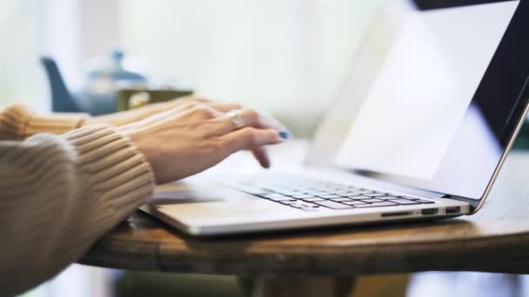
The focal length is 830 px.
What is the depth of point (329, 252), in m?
0.600
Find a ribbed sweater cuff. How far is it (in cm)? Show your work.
Position in the image: (112, 168)
Endpoints: (84, 127), (138, 206)
Span in the image = sqrt((138 - 84)**2 + (206 - 127)**2) = 96 px
True span ~ 7.7 cm
Distance from the camera = focal length * true span / span in the image = 830 * 7.7 / 96 = 66.6 cm
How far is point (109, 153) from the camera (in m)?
0.677
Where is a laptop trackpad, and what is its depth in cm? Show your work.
Position in the image: (196, 194)
Endpoints: (154, 194), (255, 197)
Span in the image = sqrt((255 - 154)**2 + (197 - 194)**2) = 101 px
True span ~ 9.3 cm
Distance from the camera = focal length * true span / span in the image = 830 * 9.3 / 101 = 76.4 cm
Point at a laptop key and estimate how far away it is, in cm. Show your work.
Position in the image: (376, 205)
Endpoints: (354, 206), (398, 204)
Span in the image = sqrt((398 - 354)**2 + (206 - 204)**2) = 44 px
True span ~ 3.5 cm
Distance from the camera = focal length * true span / span in the image = 830 * 3.5 / 44 = 66.0 cm
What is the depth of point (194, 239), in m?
0.620
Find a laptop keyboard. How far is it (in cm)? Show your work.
Position in the image: (323, 194)
Endpoints: (234, 186), (432, 203)
Span in the image = sqrt((432 - 234)**2 + (203 - 186)**2) = 199 px
True span ~ 17.5 cm
Distance from the camera = focal length * true span / span in the image = 830 * 17.5 / 199 = 73.0 cm
